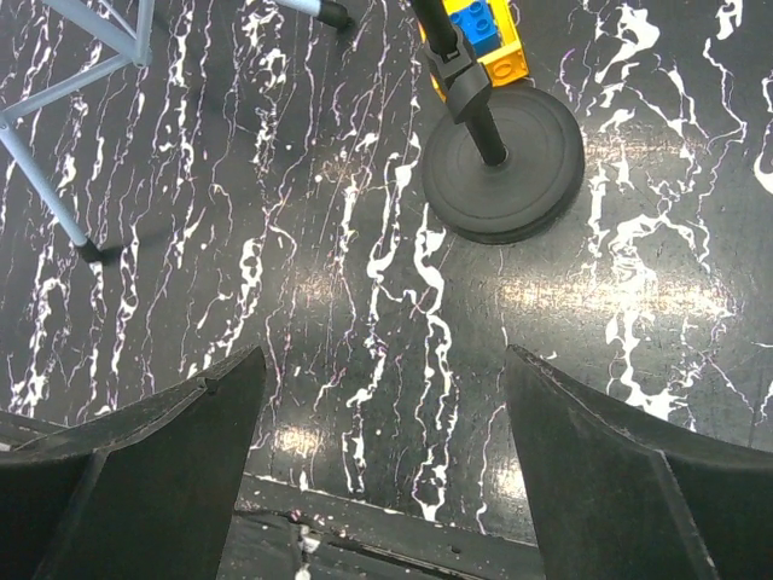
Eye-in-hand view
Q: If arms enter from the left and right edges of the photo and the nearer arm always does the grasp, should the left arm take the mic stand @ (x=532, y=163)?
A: no
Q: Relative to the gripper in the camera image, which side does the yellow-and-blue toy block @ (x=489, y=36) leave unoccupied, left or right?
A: left
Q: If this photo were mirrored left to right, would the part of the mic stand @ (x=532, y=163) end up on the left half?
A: yes
